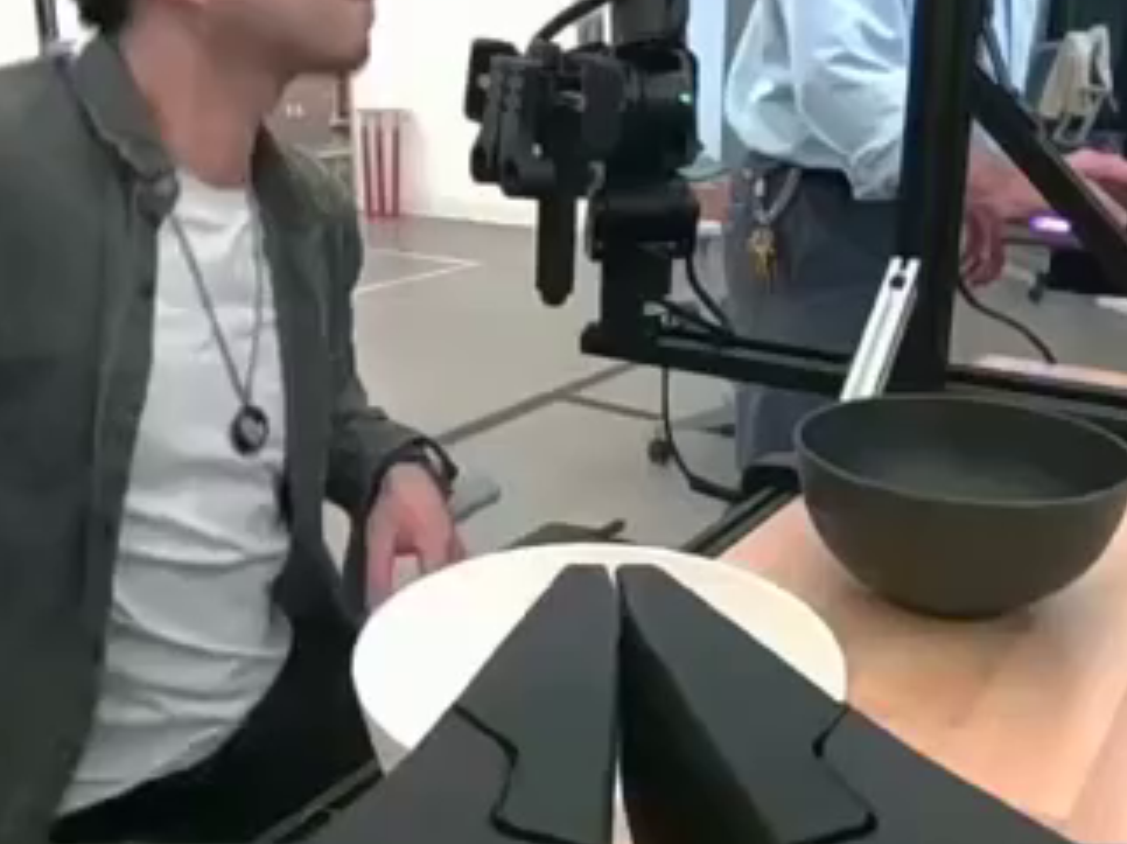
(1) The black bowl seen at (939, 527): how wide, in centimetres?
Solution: 12.8 centimetres.
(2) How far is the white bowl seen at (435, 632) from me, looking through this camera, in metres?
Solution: 0.389 metres.
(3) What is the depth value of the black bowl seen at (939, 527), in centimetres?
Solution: 47.1 centimetres.
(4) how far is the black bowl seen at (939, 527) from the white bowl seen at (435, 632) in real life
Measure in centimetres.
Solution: 22.1 centimetres.
